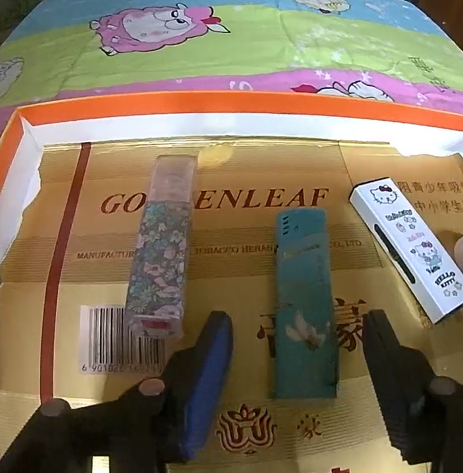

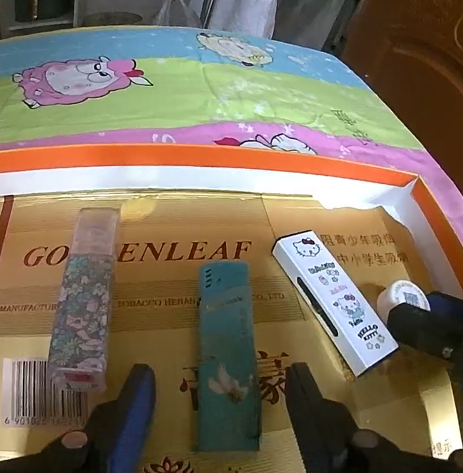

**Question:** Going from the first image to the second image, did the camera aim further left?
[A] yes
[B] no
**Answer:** [B]

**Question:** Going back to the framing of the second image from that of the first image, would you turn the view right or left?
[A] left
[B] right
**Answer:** [B]

